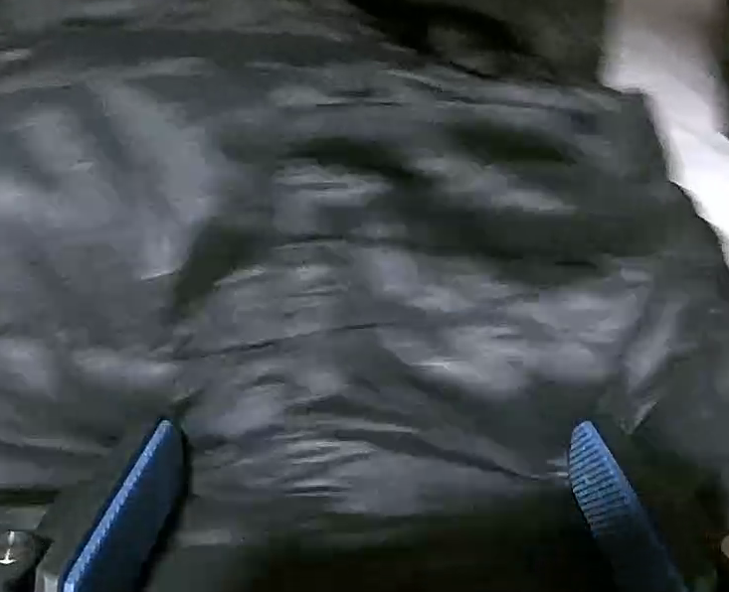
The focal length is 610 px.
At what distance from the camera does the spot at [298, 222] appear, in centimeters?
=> 14.1 cm.
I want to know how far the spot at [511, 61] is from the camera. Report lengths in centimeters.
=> 20.3 cm.
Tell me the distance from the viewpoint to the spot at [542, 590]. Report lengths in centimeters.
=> 9.5 cm.
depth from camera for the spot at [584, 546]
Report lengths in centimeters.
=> 10.3 cm.
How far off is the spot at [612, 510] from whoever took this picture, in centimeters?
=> 9.2 cm.
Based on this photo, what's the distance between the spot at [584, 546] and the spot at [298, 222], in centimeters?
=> 9.4 cm.
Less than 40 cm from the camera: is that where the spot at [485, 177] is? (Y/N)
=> Y.
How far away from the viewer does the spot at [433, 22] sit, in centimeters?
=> 20.5 cm.
